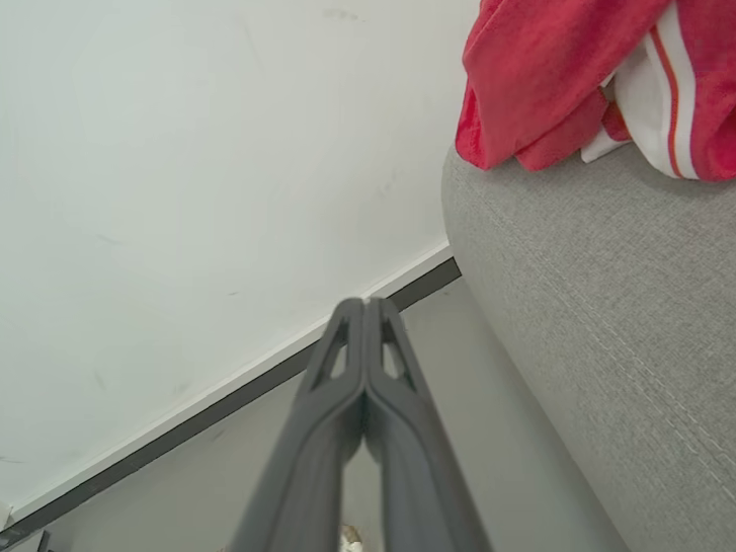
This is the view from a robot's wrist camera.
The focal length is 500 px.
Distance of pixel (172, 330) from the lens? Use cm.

Approximately 78 centimeters

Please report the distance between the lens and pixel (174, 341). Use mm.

Approximately 797 millimeters

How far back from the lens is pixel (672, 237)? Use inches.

Approximately 9 inches

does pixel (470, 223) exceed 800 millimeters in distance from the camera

No

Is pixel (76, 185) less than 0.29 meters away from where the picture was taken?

No

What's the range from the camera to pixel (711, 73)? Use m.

Approximately 0.19 meters

